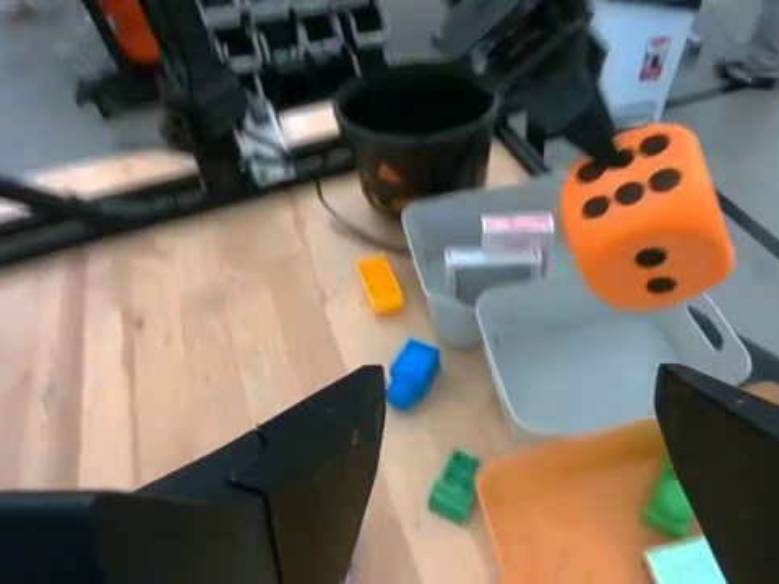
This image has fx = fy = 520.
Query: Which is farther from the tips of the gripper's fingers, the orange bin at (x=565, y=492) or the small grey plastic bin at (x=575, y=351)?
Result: The small grey plastic bin.
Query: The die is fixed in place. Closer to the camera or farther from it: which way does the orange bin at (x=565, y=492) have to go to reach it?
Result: Closer.
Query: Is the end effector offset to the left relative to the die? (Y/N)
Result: Y.
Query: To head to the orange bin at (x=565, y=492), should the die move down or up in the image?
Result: Down.
